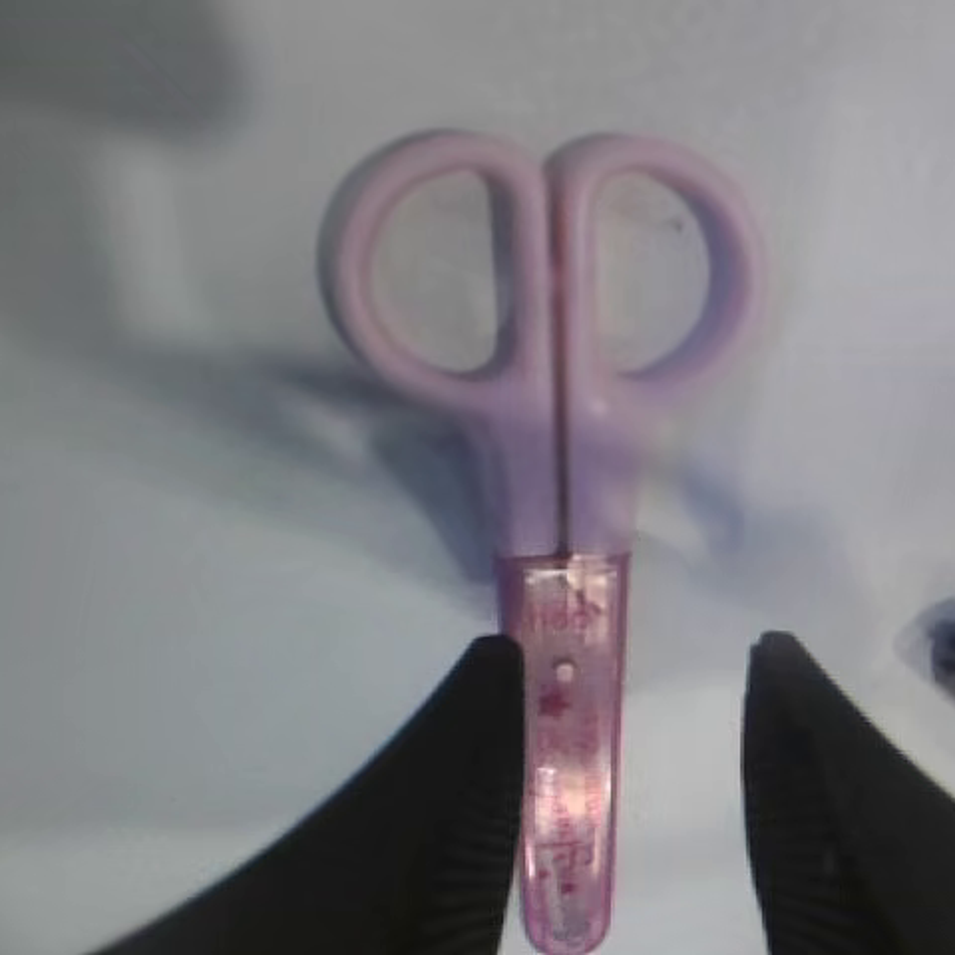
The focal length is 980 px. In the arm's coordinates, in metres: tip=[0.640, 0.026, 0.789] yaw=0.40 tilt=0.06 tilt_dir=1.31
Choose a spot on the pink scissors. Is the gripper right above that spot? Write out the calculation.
Pink scissors: pixel (558, 498)
Spot straight below the gripper: (631, 631)
Error right in the image ≈ -0.009 m
Error up in the image ≈ 0.019 m
Image right, in the arm's axes = (cos(yaw), sin(yaw)) = (cos(0.40), sin(0.40)) = (0.921, 0.389)
Image up, in the arm's axes = (-sin(yaw), cos(yaw)) = (-0.389, 0.921)
Move = error right × image right + error up × image up = -0.009 × (0.921, 0.389) + 0.019 × (-0.389, 0.921) = (-0.016, 0.014) m
Target = tip + move = (0.640, 0.026) + (-0.016, 0.014) = (0.624, 0.040) m
Length of the move = √((-0.016)² + 0.014²) = 0.021 m
Lined up (within 0.02 m)? 0.021 ≥ 0.02, so no
